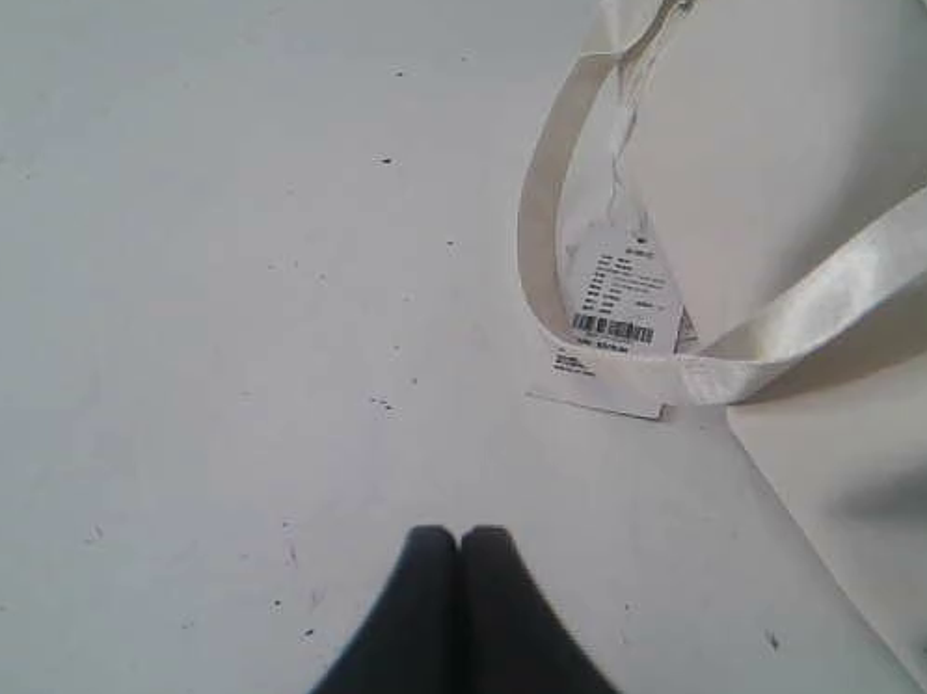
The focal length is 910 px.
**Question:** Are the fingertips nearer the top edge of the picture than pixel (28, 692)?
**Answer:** yes

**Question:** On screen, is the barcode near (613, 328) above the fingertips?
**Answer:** yes

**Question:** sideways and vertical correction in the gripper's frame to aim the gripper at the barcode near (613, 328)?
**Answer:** right by 2.6 inches and down by 1.8 inches

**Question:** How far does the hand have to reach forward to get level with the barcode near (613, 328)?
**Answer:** 9.4 inches

